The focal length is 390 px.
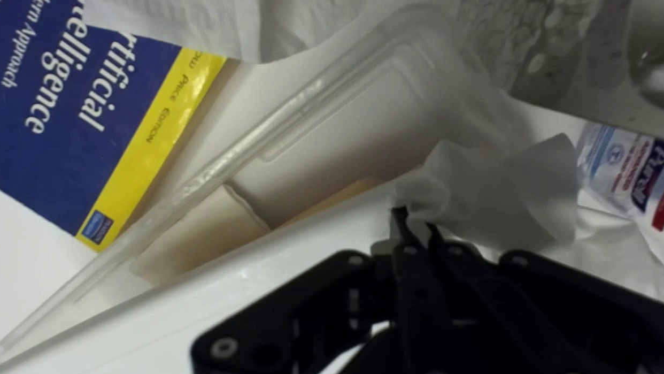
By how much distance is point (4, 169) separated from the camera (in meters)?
0.262

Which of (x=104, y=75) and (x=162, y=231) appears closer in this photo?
(x=104, y=75)

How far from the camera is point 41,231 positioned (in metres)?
0.333

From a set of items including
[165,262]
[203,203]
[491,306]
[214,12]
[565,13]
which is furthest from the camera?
[165,262]

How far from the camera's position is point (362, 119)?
0.910 ft

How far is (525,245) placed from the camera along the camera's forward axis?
0.159 metres

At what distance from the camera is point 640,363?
9.2 cm

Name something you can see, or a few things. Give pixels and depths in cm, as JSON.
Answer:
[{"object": "Purell bottle", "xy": [644, 172], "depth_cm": 21.6}, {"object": "tissue", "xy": [505, 194], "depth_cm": 15.8}]

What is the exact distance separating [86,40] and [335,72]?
0.483 ft

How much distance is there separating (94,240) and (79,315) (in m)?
0.127

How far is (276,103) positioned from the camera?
0.272m

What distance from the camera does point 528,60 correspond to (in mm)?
145

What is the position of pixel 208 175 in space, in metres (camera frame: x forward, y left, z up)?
(0.293, 0.091, 0.009)

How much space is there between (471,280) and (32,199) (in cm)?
29.3

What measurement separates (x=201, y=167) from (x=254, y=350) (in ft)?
0.752

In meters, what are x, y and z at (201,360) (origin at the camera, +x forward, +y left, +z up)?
(0.081, 0.027, -0.036)

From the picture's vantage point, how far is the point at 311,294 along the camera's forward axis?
103 mm

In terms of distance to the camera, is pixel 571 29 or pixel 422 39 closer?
pixel 571 29
